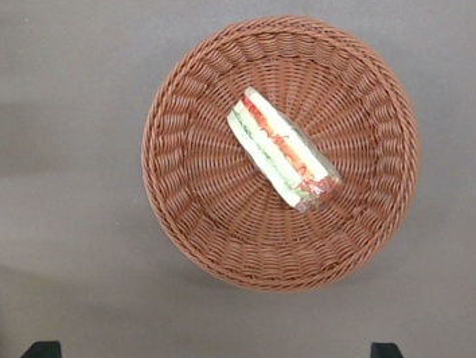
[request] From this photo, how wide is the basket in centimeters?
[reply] 29.0
